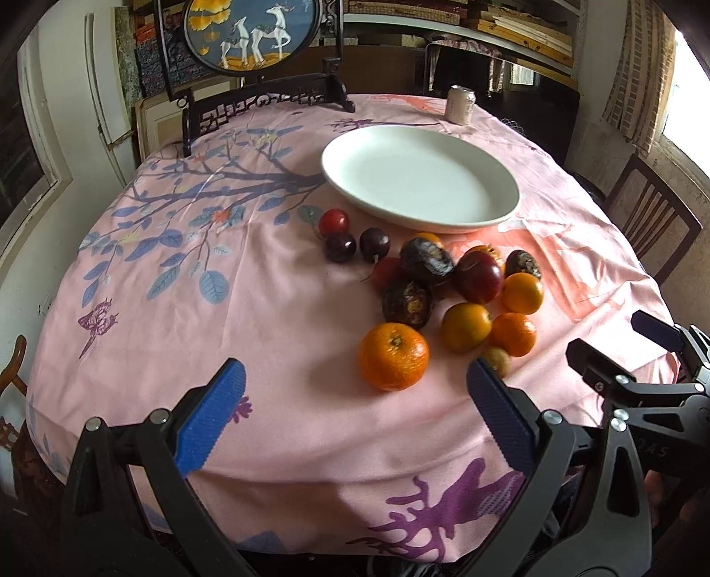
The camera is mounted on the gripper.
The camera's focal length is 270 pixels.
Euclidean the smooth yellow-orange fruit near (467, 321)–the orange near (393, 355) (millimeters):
59
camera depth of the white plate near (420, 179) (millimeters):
329
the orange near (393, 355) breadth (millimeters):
44
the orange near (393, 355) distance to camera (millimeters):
156
